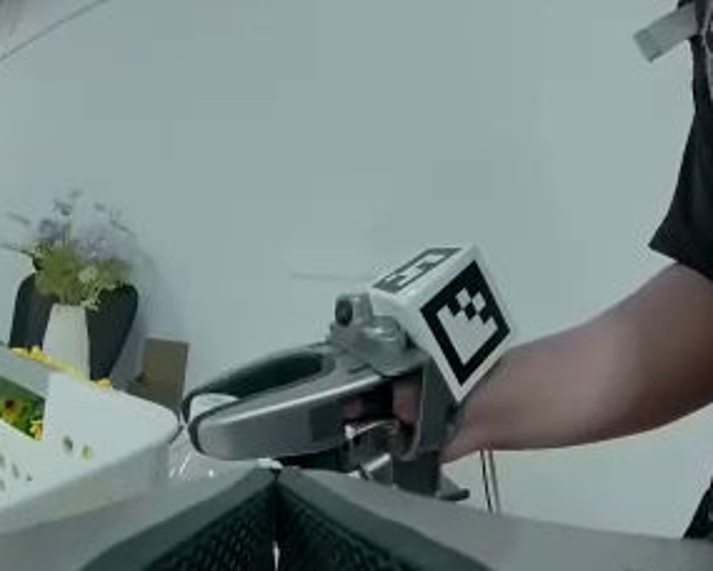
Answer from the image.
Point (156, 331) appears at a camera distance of 99.5 centimeters.
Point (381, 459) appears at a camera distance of 22.3 centimeters.
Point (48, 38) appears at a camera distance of 119.7 centimeters.
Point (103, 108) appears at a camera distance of 108.3 centimeters.
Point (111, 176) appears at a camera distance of 106.0 centimeters.
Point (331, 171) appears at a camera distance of 90.0 centimeters.
